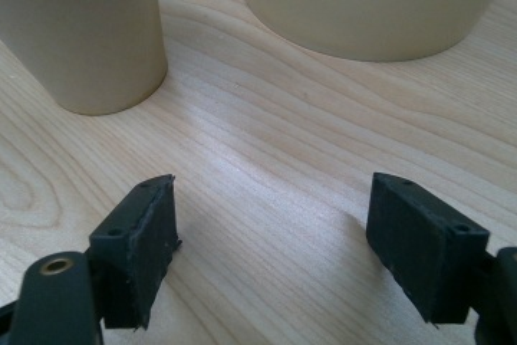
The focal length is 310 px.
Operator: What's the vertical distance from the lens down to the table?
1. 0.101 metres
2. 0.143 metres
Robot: 1
